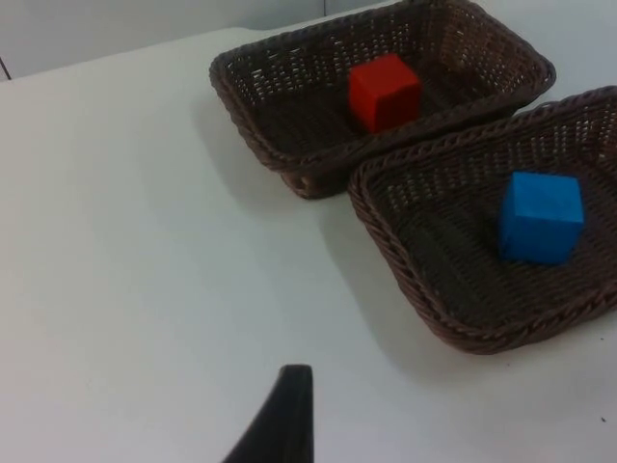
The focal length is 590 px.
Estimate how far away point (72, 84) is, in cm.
68.2
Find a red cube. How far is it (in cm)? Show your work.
Pixel: (385, 92)
Edges: (349, 105), (418, 80)
Apparent size = √((418 - 349)² + (105 - 80)²) = 73 px
Physical size ≈ 7.2 cm
Depth = focal length · physical size / apparent size = 590 · 7.2 / 73 = 58.2 cm
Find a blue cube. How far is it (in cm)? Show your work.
Pixel: (540, 217)
Edges: (536, 262), (547, 173)
Apparent size = √((547 - 536)² + (262 - 173)²) = 90 px
Physical size ≈ 7.0 cm
Depth = focal length · physical size / apparent size = 590 · 7.0 / 90 = 45.9 cm
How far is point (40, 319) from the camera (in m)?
0.475
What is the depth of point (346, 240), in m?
0.515
